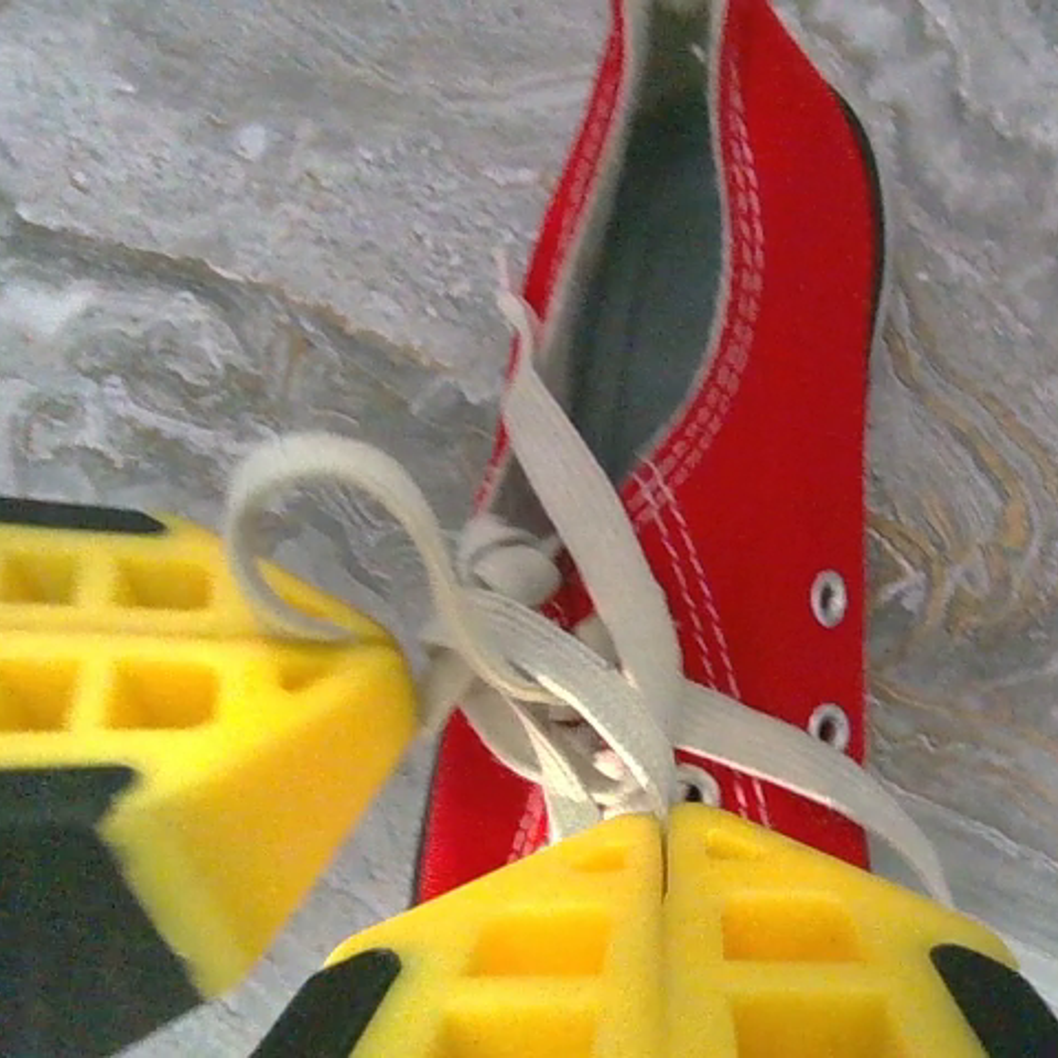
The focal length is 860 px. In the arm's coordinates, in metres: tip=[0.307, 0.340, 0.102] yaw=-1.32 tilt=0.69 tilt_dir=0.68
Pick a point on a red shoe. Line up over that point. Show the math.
Red shoe: at (702, 287)
Spot straight below the gripper: (725, 819)
Error right in the picture ≈ 0.000 m
Error up in the picture ≈ 0.076 m
Picture right, in the arm's axes = (cos(yaw), sin(yaw)) = (cos(-1.32), sin(-1.32)) = (0.248, -0.969)
Picture up, in the arm's axes = (-sin(yaw), cos(yaw)) = (0.969, 0.248)
Move = error right × picture right + error up × picture up = 0.000 × (0.248, -0.969) + 0.076 × (0.969, 0.248) = (0.074, 0.019) m
Goal = tip + move = (0.307, 0.340) + (0.074, 0.019) = (0.381, 0.359) m
Length of the move = √(0.074² + 0.019²) = 0.076 m
Already lined up (within 0.02 m)? 0.076 ≥ 0.02, so no
